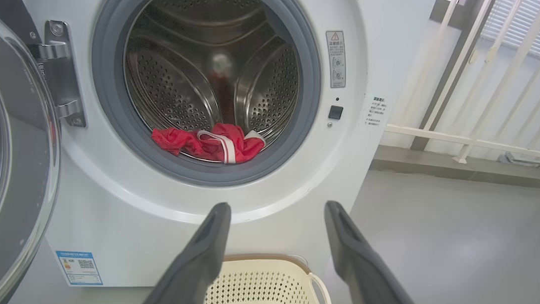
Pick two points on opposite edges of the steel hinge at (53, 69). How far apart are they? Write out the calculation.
Physical size ≈ 12.5 cm
Edge pixels: (45, 22), (63, 119)
Size in the image = √((63 − 45)² + (119 − 22)²) = 99 px
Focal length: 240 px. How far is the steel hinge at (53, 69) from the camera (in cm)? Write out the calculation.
Depth = focal length × physical size / size in the image = 240 × 12.5 / 99 = 30.3 cm
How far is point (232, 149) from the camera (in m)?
0.50
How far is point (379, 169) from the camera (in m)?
1.50
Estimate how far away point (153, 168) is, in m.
0.43
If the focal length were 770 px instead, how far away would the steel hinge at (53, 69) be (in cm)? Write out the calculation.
Depth = focal length × physical size / size in the image = 770 × 12.5 / 99 = 97.2 cm
